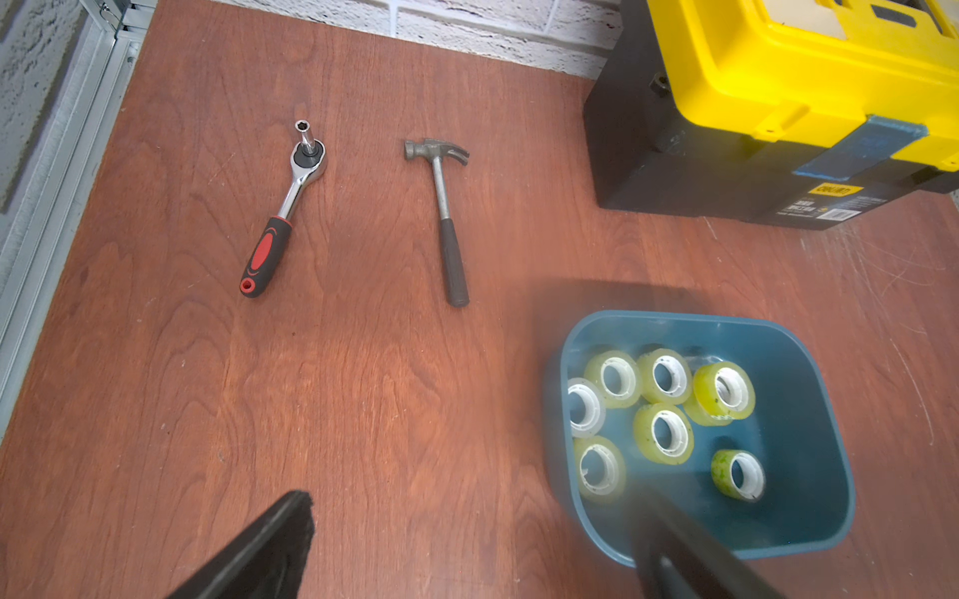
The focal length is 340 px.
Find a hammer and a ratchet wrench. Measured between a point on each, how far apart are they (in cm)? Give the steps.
Hammer: at (434, 148), depth ≈ 34.4 cm
Ratchet wrench: at (307, 158), depth ≈ 31.4 cm
Offset across the image ≈ 11.7 cm
Depth offset = 34.4 - 31.4 = 3.0 cm
Total distance = √(offset across the image² + depth offset²) = √(11.7² + 3.0²) = 12.1 cm
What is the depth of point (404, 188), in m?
0.341
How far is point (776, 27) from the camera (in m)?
0.214
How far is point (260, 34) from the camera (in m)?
0.364
